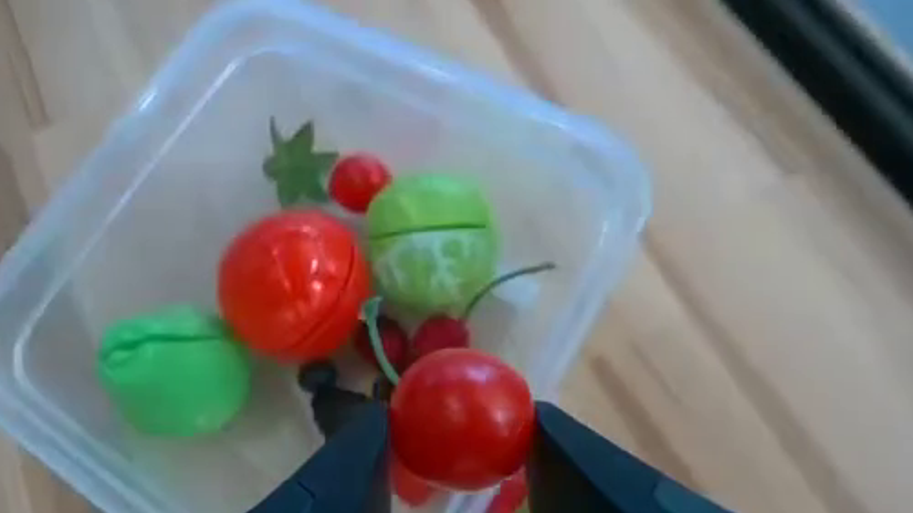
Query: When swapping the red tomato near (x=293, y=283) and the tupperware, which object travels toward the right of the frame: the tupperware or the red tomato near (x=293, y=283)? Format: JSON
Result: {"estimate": "the tupperware"}
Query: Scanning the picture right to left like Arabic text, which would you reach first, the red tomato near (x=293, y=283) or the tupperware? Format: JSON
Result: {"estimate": "the red tomato"}
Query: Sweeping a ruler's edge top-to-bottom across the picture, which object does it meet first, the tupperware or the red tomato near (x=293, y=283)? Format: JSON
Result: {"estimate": "the red tomato"}
